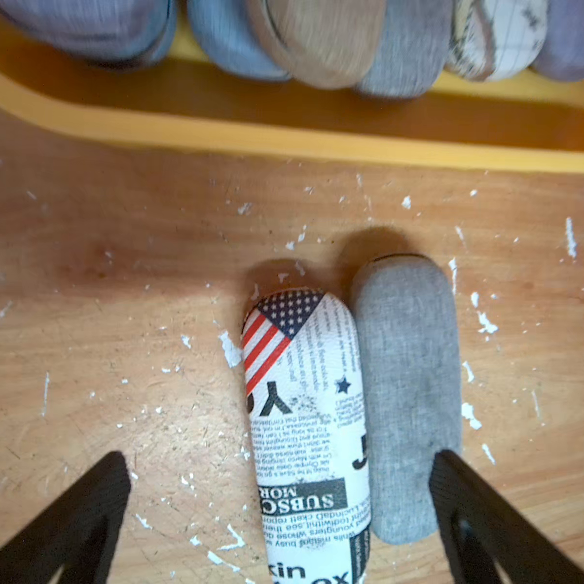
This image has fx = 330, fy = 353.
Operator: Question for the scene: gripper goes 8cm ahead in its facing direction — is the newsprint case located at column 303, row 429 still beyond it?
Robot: no
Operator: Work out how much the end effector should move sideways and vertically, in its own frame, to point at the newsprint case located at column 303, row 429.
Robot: 1.4cm right / 4.5cm down
